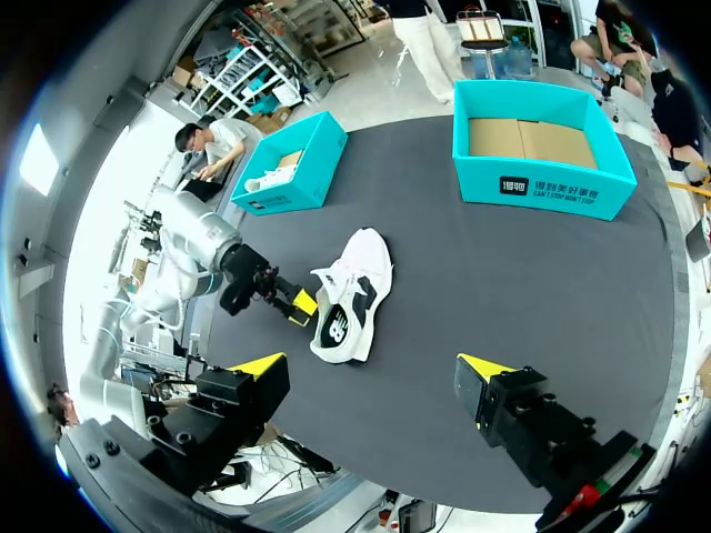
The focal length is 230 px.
The z-distance from the camera to the shoe @ (350, 294) is 0.42 m.
From the viewpoint of this photo, the spot at (241, 194) is 0.74 m away.
Checking the spot at (507, 204) against the spot at (306, 399), the farther from the camera turns out to be the spot at (306, 399).
Of the pair the spot at (224, 388) and the spot at (301, 247), the one farther out is the spot at (301, 247).
From where the picture was taken, the spot at (464, 422) is about 0.34 m away.
